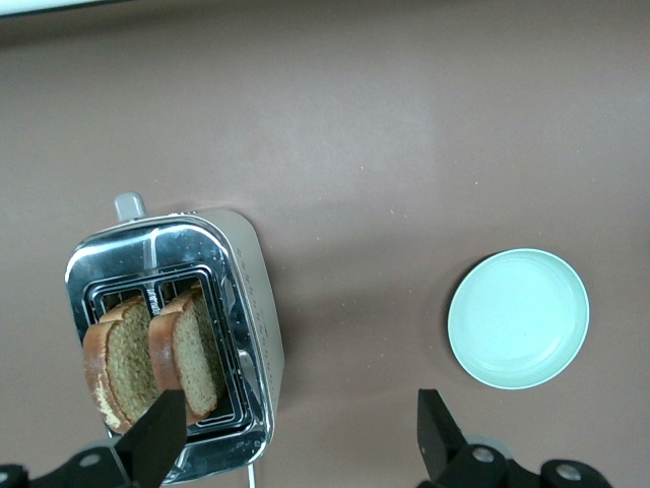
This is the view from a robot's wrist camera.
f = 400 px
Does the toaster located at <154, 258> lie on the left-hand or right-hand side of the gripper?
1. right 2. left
2
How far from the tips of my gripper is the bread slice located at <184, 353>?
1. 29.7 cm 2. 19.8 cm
2
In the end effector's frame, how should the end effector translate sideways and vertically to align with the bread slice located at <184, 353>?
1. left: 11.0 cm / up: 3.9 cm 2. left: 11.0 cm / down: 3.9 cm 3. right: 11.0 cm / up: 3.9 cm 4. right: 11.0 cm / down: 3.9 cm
2
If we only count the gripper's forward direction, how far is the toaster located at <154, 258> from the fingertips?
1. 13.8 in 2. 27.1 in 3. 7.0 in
3
